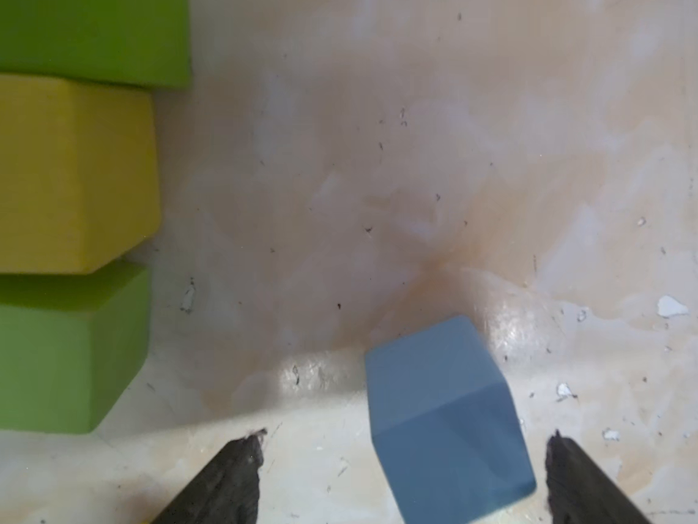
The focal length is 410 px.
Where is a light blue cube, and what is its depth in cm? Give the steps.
Location: (445, 426)
Opposite edges: (376, 454), (512, 400)
Size in pixels = √((512 − 376)² + (454 − 400)²) = 146 px
Physical size ≈ 3.0 cm
Depth = focal length × physical size / size in pixels = 410 × 3.0 / 146 = 8.4 cm
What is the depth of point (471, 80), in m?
0.097
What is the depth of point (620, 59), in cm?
10.1
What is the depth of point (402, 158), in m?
0.099
